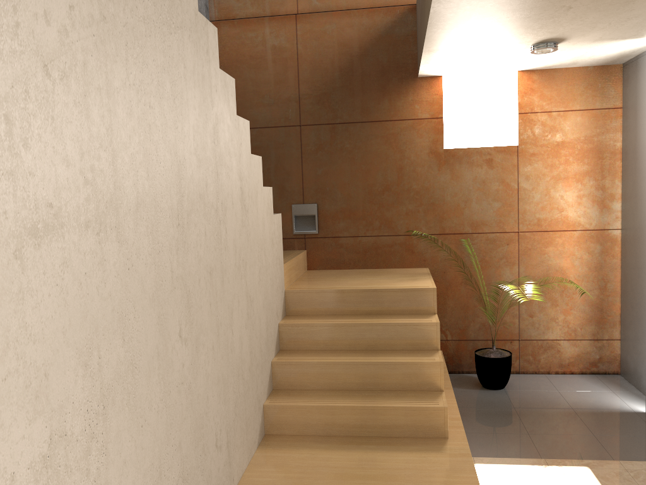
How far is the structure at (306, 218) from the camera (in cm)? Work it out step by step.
Endpoints: (305, 203), (305, 234)
Physical size ≈ 26.8 cm
Apparent size = 234 − 203 = 31 px
Focal length ≈ 560 px
Distance from the camera = focal length × physical size ÷ apparent size = 560 × 26.8 ÷ 31 = 484.1 cm
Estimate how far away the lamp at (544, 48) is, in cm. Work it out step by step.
Endpoints: (530, 49), (558, 46)
Physical size ≈ 18.8 cm
Apparent size = √((558 − 530)² + (49 − 46)²) = 28 px
Distance from the camera = focal length × physical size ÷ apparent size = 560 × 18.8 ÷ 28 = 376.0 cm
